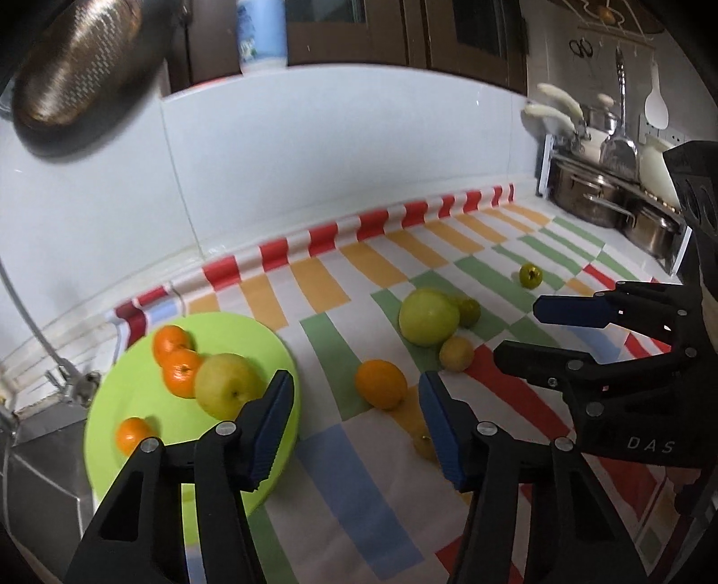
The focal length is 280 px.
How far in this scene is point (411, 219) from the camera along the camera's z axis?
402mm

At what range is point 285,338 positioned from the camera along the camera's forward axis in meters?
0.249

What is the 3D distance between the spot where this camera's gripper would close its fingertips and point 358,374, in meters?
0.058

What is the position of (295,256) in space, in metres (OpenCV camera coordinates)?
(-0.078, -0.064, 0.351)

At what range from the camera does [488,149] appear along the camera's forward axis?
1.386ft

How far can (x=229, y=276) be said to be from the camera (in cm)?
31.8

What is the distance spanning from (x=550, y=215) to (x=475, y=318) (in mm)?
380

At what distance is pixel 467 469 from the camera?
63mm

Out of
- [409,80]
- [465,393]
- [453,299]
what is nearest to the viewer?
[465,393]

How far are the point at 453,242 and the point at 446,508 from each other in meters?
0.329

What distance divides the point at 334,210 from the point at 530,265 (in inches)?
10.34

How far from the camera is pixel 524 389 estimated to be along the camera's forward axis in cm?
18.4

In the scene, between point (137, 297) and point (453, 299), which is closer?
point (453, 299)

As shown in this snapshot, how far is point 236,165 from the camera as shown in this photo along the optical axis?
26.8 centimetres

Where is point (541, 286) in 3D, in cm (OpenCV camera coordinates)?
(22.6, -2.3, 28.0)

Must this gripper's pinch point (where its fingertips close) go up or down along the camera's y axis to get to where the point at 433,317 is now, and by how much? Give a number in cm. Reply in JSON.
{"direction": "up", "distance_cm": 2.6}

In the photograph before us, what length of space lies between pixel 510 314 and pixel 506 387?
0.090 m

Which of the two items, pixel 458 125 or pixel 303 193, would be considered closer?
pixel 303 193

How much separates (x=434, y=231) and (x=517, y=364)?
1.029 ft

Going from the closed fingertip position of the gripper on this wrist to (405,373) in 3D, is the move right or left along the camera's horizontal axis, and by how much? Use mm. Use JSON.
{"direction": "right", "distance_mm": 39}

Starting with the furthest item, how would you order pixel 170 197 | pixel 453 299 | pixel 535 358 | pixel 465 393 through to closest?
pixel 170 197, pixel 453 299, pixel 465 393, pixel 535 358

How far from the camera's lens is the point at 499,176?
474mm

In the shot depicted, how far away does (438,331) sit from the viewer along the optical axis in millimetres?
205

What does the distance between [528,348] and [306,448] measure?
15.0 cm

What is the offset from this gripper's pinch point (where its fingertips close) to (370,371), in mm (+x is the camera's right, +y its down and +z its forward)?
(10, 10, 53)

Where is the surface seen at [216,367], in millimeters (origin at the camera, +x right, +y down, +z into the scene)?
(-93, 41, 163)
